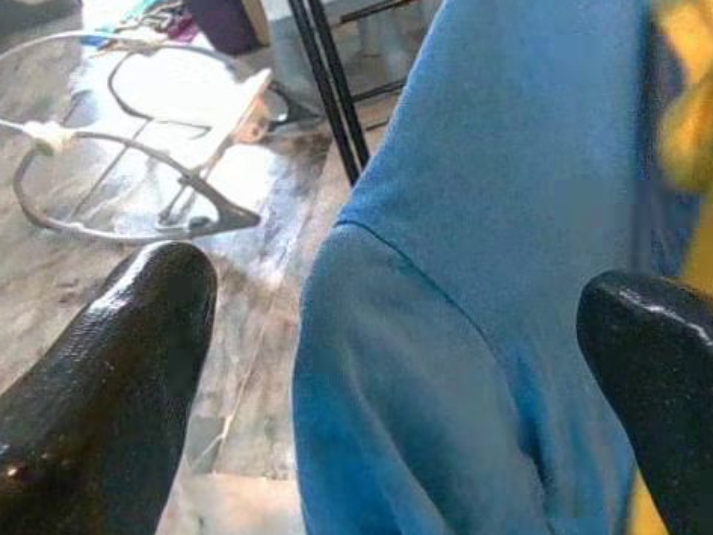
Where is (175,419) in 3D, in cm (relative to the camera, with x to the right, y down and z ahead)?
(-2.5, 2.1, 8.5)

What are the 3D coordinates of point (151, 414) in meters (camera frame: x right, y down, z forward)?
(-0.025, 0.018, 0.075)

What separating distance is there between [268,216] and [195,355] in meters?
1.240

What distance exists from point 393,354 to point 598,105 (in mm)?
164

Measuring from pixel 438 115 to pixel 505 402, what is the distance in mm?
100

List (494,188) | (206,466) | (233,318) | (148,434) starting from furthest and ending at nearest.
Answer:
1. (233,318)
2. (206,466)
3. (494,188)
4. (148,434)

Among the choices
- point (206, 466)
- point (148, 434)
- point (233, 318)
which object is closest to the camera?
point (148, 434)

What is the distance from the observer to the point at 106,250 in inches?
54.11

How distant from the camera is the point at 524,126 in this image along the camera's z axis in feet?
0.647

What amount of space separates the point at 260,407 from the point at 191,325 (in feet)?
3.098

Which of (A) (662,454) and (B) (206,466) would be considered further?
(B) (206,466)

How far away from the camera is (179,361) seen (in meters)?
0.085

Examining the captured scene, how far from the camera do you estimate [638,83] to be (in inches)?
10.94

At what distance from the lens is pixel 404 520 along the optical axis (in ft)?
0.482

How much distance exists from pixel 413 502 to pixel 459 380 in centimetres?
3.8

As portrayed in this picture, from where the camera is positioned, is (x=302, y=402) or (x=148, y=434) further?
(x=302, y=402)

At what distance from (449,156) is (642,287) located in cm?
8.3

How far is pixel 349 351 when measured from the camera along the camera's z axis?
13.1 cm

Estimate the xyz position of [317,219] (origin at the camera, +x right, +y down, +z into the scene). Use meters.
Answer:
(-0.081, -0.100, 1.269)

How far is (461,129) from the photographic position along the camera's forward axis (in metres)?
0.166

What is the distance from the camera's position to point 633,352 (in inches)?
3.35

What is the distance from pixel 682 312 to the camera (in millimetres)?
77

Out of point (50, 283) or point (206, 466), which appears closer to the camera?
point (206, 466)
